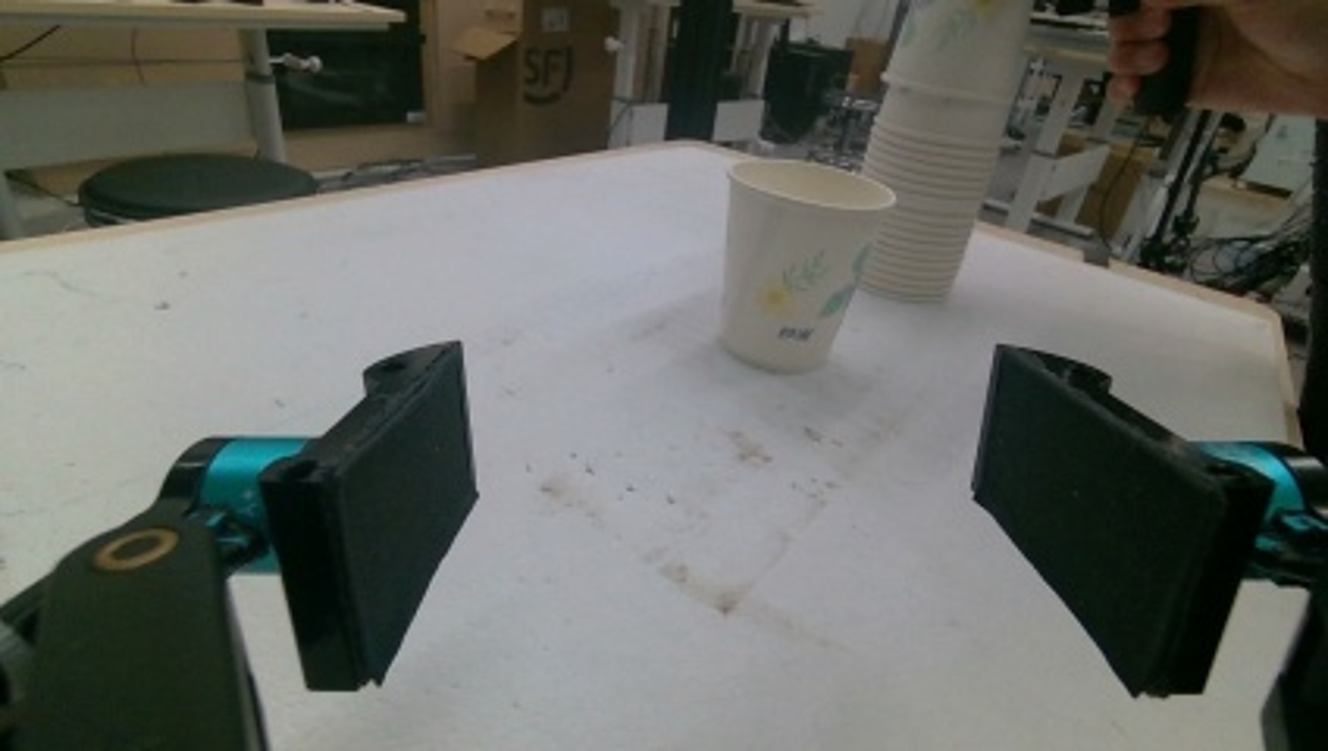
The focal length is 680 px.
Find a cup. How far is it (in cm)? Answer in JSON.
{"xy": [809, 208], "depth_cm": 26.2}
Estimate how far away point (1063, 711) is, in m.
0.17
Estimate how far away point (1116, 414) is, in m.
0.08
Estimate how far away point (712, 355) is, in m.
0.32
